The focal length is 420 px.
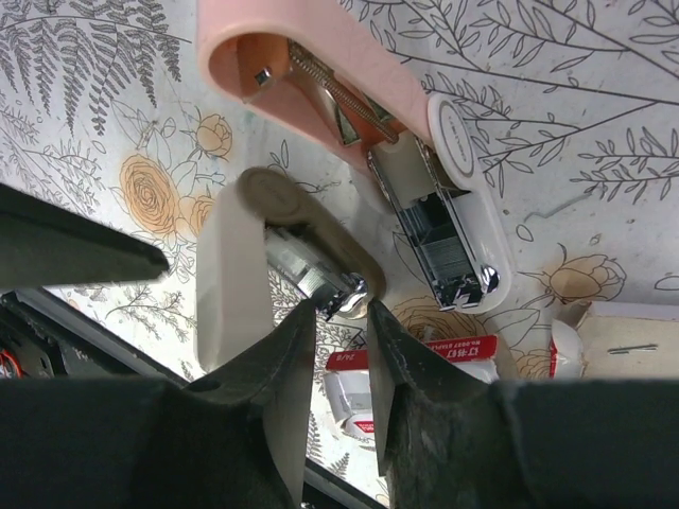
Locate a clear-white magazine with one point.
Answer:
[451,212]

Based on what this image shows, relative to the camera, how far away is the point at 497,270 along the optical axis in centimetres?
12.2

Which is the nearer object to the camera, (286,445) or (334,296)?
(286,445)

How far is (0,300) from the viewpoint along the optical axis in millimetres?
339

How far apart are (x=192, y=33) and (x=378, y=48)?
0.10m

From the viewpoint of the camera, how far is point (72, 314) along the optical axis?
0.974 feet

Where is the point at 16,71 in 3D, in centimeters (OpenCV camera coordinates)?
(-16.6, -9.5, 20.9)

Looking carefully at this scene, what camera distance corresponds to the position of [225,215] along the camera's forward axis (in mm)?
132

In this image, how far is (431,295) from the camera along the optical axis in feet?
0.48

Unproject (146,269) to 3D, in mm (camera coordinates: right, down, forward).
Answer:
(-56, 3, 119)

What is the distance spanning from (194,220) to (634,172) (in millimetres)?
166

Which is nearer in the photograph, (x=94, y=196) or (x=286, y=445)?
(x=286, y=445)

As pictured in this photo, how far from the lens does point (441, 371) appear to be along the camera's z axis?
0.273 feet

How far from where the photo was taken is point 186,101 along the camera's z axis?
164 mm

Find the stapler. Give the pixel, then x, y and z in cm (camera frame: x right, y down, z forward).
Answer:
(319,86), at (-0.5, -3.7, 8.9)

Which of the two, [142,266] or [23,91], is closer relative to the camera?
[142,266]

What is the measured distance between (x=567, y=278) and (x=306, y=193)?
9.0 centimetres

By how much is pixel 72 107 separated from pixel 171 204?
70 mm

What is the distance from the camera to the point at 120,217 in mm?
216
